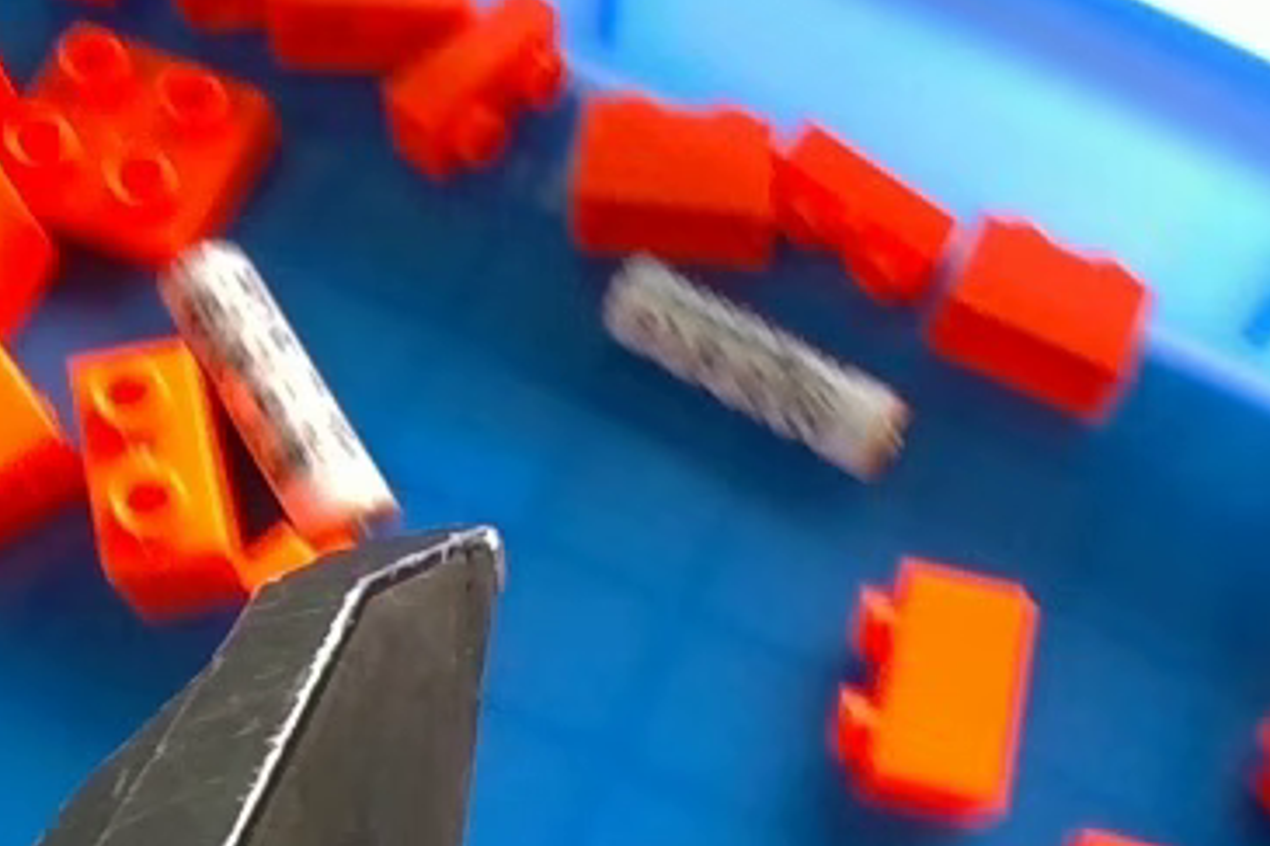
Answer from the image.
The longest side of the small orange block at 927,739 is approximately 0.034 m.
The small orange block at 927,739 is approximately 0.022 m in width.
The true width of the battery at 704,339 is 0.013 m.
